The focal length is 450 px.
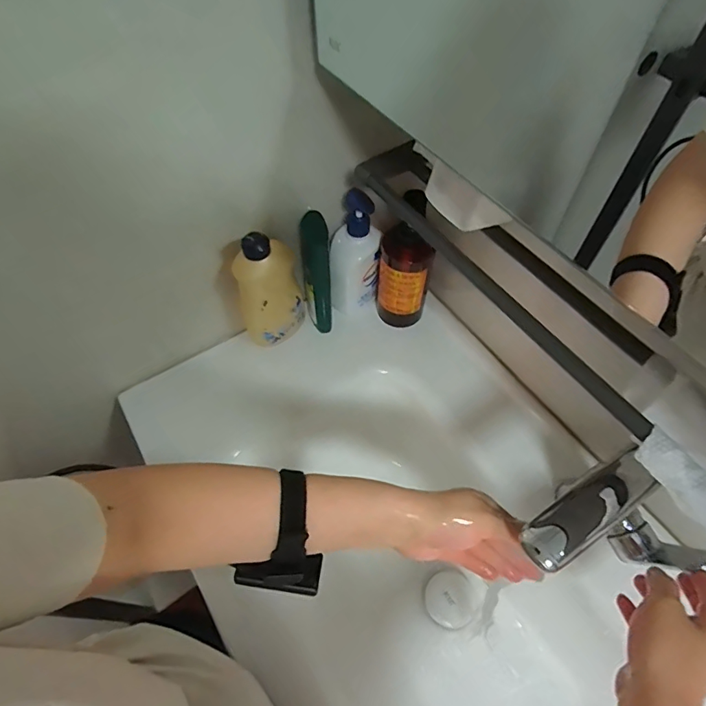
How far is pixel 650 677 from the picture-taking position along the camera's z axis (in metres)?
0.297

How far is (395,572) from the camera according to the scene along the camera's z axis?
613mm

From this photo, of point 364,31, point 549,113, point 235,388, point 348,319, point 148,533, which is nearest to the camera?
point 148,533

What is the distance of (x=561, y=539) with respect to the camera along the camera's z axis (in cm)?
35.5

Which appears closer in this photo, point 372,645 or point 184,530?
point 184,530

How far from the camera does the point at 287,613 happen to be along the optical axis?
0.631m

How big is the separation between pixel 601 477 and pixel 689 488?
66 millimetres

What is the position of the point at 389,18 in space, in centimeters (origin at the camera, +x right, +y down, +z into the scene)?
(4.0, -36.7, 49.5)

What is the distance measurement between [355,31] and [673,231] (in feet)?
1.307

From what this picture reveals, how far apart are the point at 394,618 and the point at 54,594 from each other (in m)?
0.487

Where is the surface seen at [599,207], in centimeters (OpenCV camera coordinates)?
(55.2, -32.5, 101.0)

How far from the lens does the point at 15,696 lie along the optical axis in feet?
0.601

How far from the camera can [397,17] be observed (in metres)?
0.499

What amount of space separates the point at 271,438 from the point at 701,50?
87.0 cm

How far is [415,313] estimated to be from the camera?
27.41 inches

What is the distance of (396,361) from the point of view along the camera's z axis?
659mm

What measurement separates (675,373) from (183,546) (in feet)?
1.252

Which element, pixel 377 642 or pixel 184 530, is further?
pixel 377 642

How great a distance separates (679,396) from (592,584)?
0.958ft

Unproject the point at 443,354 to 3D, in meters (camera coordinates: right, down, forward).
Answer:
(0.134, 0.002, 0.667)

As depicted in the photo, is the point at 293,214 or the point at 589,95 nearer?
the point at 293,214

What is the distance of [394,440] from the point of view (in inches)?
24.66

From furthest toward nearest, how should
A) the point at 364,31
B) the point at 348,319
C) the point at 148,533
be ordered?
1. the point at 348,319
2. the point at 364,31
3. the point at 148,533
